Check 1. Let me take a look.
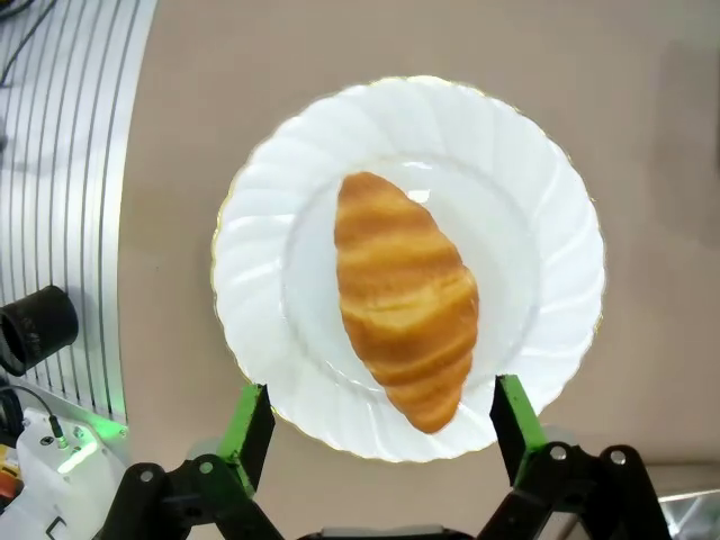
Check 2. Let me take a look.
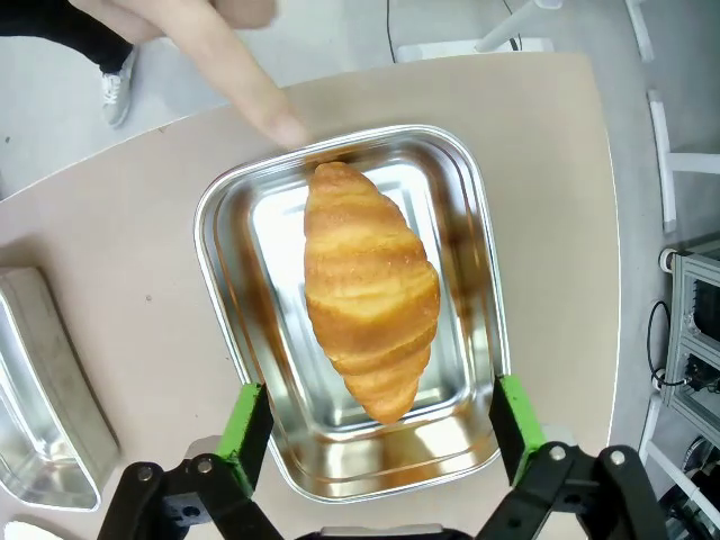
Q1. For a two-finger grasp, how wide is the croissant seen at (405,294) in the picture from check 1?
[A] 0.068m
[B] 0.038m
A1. A

